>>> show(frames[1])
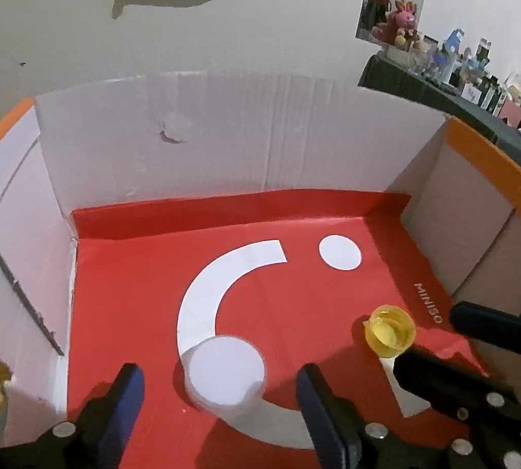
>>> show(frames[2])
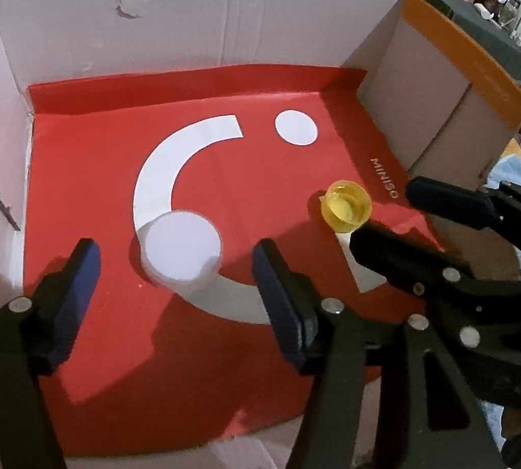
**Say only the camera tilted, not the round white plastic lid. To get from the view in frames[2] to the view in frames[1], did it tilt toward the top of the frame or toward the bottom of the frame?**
toward the top of the frame

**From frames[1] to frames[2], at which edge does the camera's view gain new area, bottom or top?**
bottom

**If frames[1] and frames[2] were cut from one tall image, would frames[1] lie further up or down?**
up

